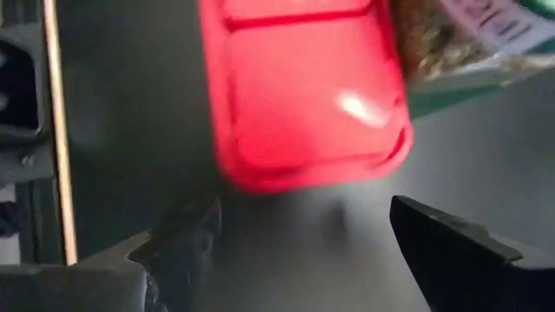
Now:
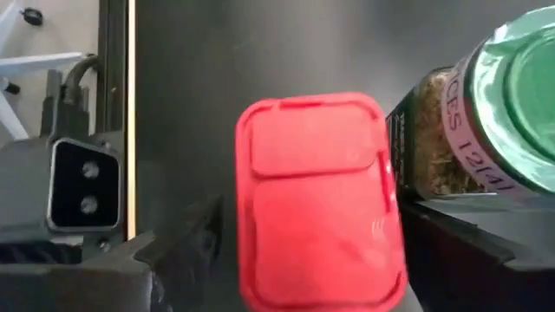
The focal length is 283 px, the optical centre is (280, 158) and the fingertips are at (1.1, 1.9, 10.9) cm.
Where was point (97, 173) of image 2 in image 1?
[4, 60]
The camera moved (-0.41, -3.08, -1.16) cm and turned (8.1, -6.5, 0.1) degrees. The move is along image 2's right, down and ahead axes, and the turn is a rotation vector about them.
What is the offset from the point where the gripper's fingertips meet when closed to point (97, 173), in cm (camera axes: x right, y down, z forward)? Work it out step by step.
In image 1: (4, 60)
Lens distortion: small
With the camera's turn undone = (4, 60) rotated by (-8.1, 6.5, -0.1) degrees = (68, 110)
Disparity in y = 110 - 173 = -63 px
Pixels from centre = 110 - 158 = -48 px
Depth = (focal length * move down - pixels from centre * move ahead) / disparity = (283 * (-3.08) - (-48) * (-1.16)) / (-63) = (-871.64 - 55.68) / (-63) = -927.32 / (-63) = 14.7 cm
Right of the camera = (x - centre x) * depth / focal length = (97 - 280) * 14.7 / 283 = -9.5 cm
Down from the camera = (y - centre y) * depth / focal length = (173 - 158) * 14.7 / 283 = 0.8 cm
Offset = (right, down, depth) - fingertips = (-9.5, 0.8, 14.7) - (1.1, 1.9, 10.9) = (-10.6, -1.1, 3.8) cm
If I closed now, would that point be between the fingertips? no
